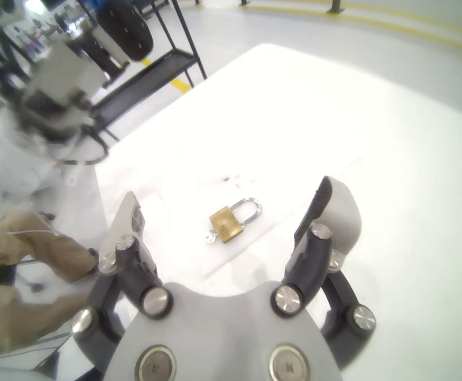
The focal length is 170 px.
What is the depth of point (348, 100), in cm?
30.3
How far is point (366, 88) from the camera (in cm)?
30.4
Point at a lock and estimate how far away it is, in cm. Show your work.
Pixel: (226, 226)
Opposite edges: (205, 238), (259, 202)
Size in the image = sqrt((259 - 205)^2 + (238 - 202)^2) = 65 px
Physical size ≈ 9.8 cm
Depth = focal length * physical size / size in the image = 170 * 9.8 / 65 = 25.6 cm
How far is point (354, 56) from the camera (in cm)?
121.2
